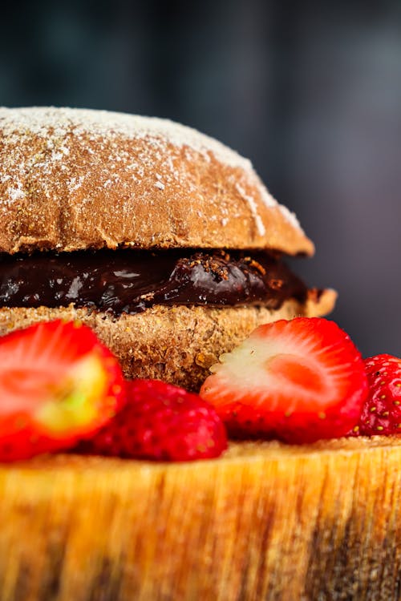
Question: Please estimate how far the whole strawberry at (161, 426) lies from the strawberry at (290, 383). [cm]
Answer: 3.5 cm

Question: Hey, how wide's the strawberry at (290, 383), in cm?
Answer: 2.8 cm

